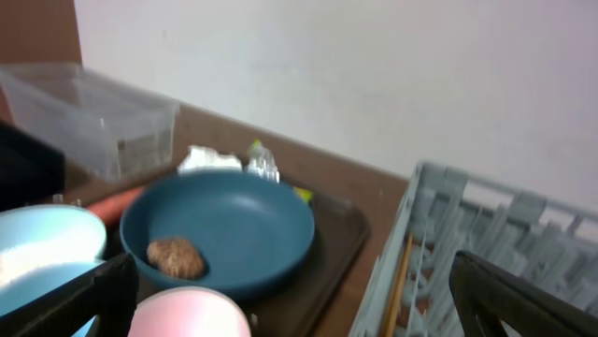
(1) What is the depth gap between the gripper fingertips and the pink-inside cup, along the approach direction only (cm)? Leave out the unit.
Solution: 6.0
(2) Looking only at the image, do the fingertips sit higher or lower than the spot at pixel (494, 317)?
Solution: Higher
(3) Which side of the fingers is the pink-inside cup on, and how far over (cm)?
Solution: 6.9 to the left
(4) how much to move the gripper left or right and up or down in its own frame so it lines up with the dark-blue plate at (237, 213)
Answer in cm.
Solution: 7.9 to the left; 15.3 down
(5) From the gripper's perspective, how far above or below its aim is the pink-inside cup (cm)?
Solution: 8.8 down
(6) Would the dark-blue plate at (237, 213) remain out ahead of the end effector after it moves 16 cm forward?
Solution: Yes
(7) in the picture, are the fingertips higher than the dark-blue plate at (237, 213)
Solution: No
